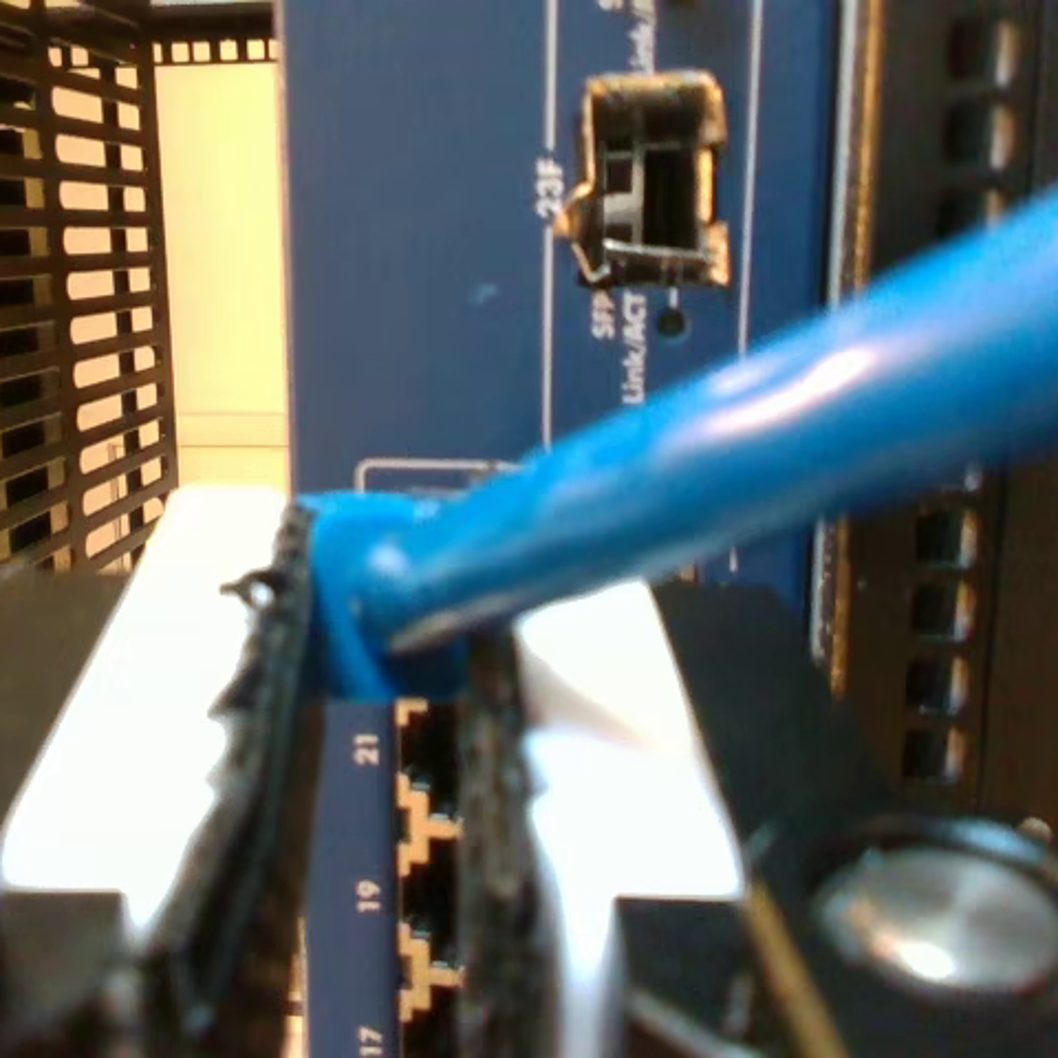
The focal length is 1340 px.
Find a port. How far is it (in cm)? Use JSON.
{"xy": [640, 221], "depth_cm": 10.6}
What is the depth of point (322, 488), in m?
0.12
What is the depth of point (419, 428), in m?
0.11
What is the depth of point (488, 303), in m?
0.11
